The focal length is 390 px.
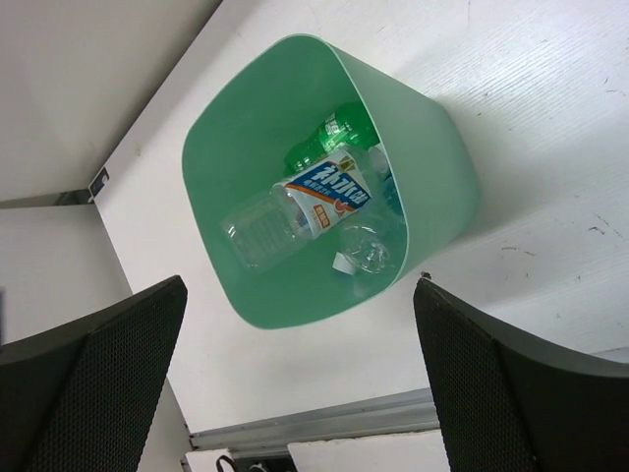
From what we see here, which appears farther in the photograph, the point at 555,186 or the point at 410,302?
the point at 410,302

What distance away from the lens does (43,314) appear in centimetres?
89.3

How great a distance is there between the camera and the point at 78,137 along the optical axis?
2.672ft

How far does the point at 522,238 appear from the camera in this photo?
446 millimetres

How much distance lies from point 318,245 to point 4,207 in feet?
2.849

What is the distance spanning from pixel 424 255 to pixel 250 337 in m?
0.541

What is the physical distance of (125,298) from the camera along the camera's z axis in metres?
1.048

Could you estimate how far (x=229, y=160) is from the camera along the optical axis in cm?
39.5

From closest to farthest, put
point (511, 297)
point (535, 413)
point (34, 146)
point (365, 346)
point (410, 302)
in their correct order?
point (535, 413)
point (511, 297)
point (410, 302)
point (365, 346)
point (34, 146)

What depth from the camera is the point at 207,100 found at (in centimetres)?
70.8

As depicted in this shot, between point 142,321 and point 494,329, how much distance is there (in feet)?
0.319

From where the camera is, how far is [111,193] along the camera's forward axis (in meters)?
0.966

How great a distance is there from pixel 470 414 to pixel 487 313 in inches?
16.89

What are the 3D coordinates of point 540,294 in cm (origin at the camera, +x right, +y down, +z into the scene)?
(26.3, 6.1, 44.5)

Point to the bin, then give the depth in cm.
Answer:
[246,118], 38.8 cm

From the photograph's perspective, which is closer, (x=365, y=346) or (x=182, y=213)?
(x=365, y=346)

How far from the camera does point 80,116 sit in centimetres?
75.9

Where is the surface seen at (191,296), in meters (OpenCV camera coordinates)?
(-0.273, 0.120, 0.849)
